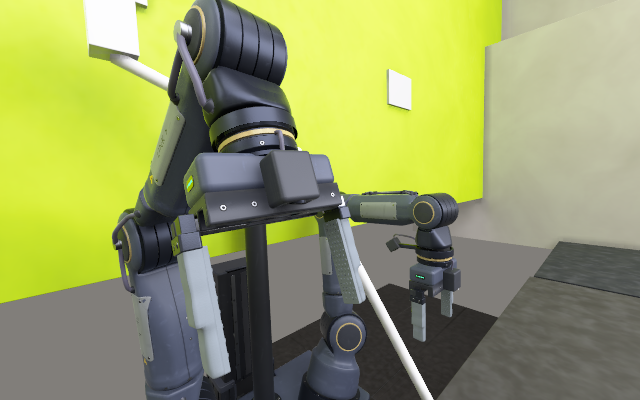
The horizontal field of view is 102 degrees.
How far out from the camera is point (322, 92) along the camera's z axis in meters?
0.846

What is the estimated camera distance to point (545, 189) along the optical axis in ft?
5.499

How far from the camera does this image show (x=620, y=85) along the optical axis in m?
1.413

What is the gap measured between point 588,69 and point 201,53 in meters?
2.179

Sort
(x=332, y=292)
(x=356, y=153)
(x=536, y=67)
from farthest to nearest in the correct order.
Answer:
(x=536, y=67) → (x=356, y=153) → (x=332, y=292)

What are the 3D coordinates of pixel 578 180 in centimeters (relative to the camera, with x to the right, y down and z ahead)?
(154.5, -11.7, 156.1)

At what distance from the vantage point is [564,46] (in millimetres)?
1561

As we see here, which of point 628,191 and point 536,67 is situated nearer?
point 628,191

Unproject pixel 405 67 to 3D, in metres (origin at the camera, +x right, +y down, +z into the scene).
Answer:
(0.384, -0.595, 1.172)

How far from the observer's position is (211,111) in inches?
7.59

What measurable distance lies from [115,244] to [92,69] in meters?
0.344

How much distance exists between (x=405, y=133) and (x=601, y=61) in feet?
4.255

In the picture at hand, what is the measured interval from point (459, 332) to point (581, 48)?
2.359m

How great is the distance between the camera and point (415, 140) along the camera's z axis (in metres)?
1.255

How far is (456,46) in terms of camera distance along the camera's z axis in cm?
153.4

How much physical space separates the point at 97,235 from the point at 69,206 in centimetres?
6.6

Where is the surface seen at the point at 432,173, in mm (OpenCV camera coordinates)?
(598, -141, 1387)

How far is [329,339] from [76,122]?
2.306 ft

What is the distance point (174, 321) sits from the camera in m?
0.399

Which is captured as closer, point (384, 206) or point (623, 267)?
point (384, 206)

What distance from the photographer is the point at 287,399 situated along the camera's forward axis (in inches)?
27.38

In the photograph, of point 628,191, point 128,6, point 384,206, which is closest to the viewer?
point 128,6

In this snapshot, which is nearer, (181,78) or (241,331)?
(181,78)
